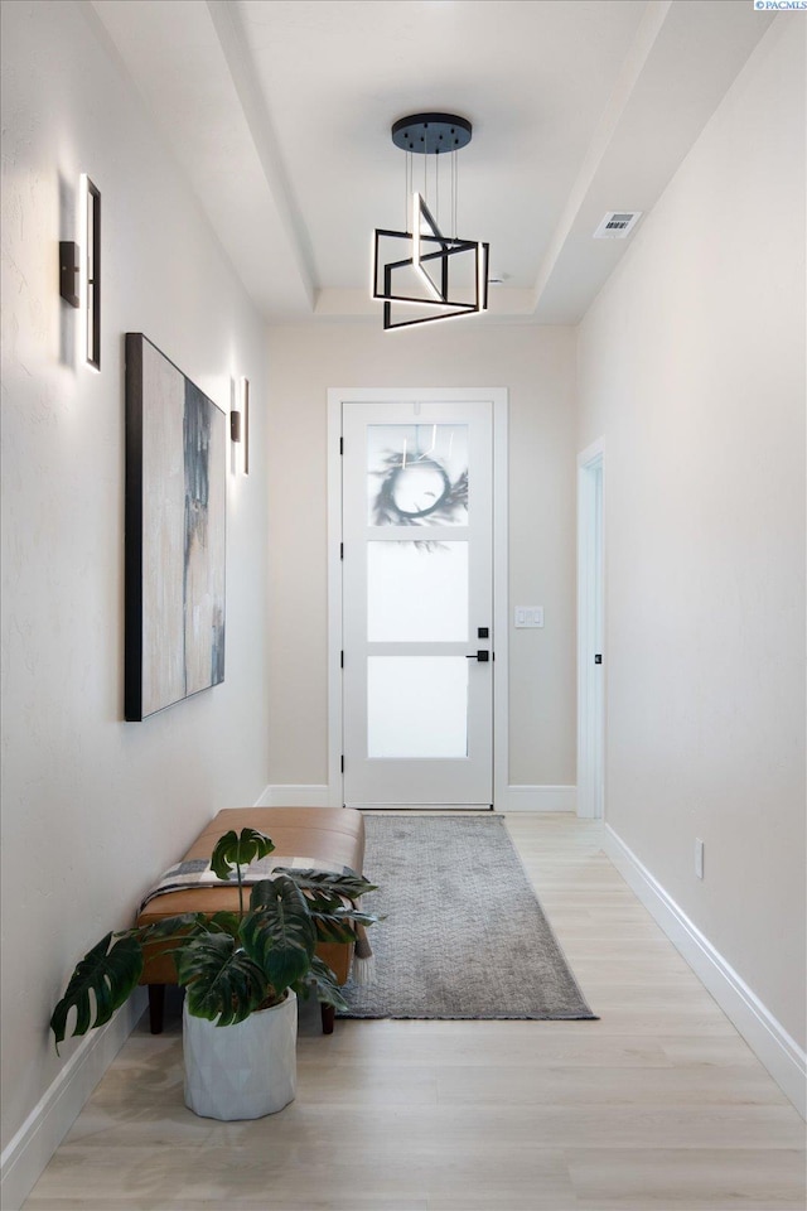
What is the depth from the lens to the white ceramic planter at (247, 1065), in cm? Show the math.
Opposite edges: (294, 994), (191, 1111)
Actual span across the view ≈ 36.1 cm
Apparent span = √((294 - 191)² + (1111 - 994)²) = 156 px
Focal length ≈ 960 px
Depth = focal length × actual span / apparent span = 960 × 36.1 / 156 = 222.2 cm
